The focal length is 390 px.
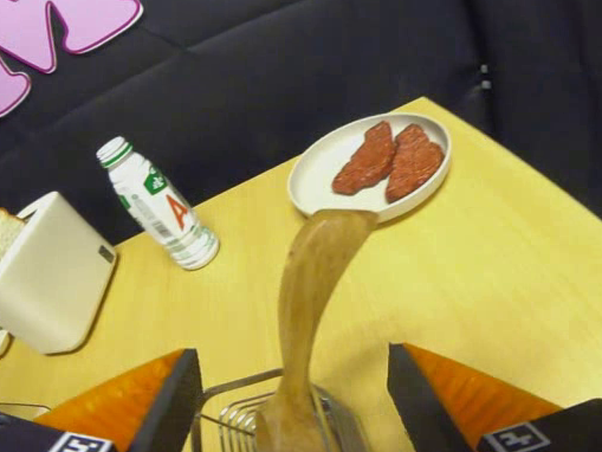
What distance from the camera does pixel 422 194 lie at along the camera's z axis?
0.352 meters

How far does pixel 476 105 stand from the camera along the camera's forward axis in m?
0.762

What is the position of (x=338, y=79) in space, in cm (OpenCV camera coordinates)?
(7.2, -30.2, 65.2)

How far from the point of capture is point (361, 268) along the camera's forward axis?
35.0cm

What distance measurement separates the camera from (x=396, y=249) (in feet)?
1.140

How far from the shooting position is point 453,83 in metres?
0.716

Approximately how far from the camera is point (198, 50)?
55.8 centimetres

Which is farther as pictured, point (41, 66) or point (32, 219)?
point (41, 66)

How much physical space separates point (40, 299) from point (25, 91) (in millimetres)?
426

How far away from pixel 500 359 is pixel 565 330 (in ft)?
0.171

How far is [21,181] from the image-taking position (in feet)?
1.968

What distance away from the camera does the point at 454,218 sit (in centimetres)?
34.2

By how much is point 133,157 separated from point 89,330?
10.83 inches

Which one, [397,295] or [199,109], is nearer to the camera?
[397,295]

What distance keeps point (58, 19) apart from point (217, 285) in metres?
0.557

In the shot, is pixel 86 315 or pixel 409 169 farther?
pixel 86 315

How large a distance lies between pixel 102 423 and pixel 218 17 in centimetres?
64.2

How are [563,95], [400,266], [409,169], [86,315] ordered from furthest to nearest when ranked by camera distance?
[563,95], [86,315], [409,169], [400,266]

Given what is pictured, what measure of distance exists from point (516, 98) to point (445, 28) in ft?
0.758

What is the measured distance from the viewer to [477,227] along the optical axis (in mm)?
320

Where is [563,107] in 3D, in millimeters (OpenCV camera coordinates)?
(536, -254, 606)

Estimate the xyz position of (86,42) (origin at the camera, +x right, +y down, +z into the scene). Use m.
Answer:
(-0.358, -0.339, 0.495)

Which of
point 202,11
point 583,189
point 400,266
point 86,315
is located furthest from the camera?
point 583,189
